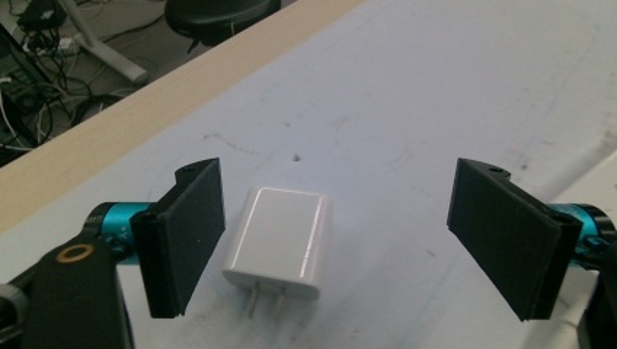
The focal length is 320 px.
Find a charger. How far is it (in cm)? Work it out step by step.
Location: (278, 242)
Endpoints: (231, 246), (322, 260)
Size in pixels = √((322 − 231)² + (260 − 246)²) = 92 px
Real size ≈ 4.3 cm
Depth = focal length × real size ÷ size in pixels = 320 × 4.3 ÷ 92 = 15.0 cm
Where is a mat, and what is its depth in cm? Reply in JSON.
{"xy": [437, 93], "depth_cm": 24.9}
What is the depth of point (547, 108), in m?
0.237
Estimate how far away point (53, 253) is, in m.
0.066
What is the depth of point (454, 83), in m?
0.256
